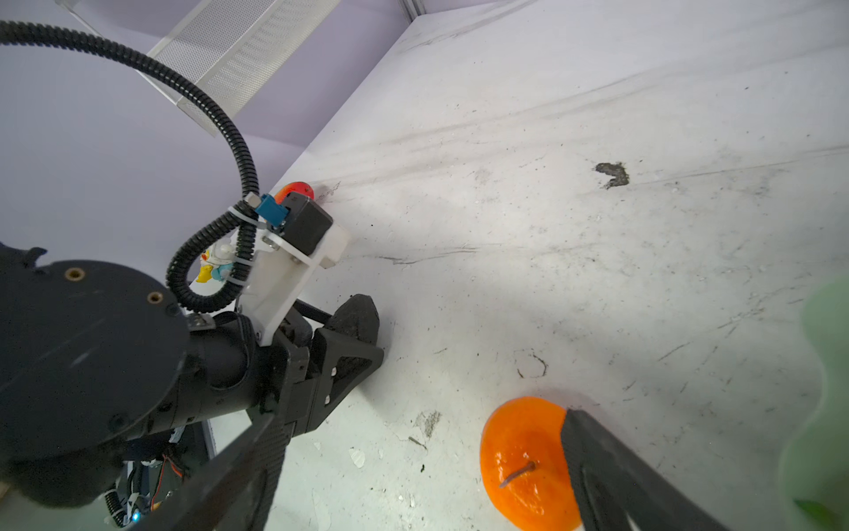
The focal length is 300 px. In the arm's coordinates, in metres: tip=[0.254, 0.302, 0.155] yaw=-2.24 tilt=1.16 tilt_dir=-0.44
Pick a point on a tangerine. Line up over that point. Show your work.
Tangerine: pixel (524, 464)
Going straight down, the gripper lands at: (498, 452)
Gap right in the picture: about 0.013 m
Gap up in the picture: about -0.006 m
Picture right, in the arm's axes = (cos(yaw), sin(yaw)) = (cos(-2.24), sin(-2.24)) = (-0.620, -0.784)
Picture up, in the arm's axes = (-sin(yaw), cos(yaw)) = (0.784, -0.620)
Move = gap right * picture right + gap up * picture up = 0.013 * (-0.620, -0.784) + (-0.006) * (0.784, -0.620) = (-0.013, -0.006) m
New position = tip + move = (0.254, 0.302) + (-0.013, -0.006) = (0.241, 0.296) m
Distance to move = sqrt((-0.013)^2 + (-0.006)^2) = 0.014 m
Lined up already (within 0.02 m)? 0.014 < 0.02, so yes
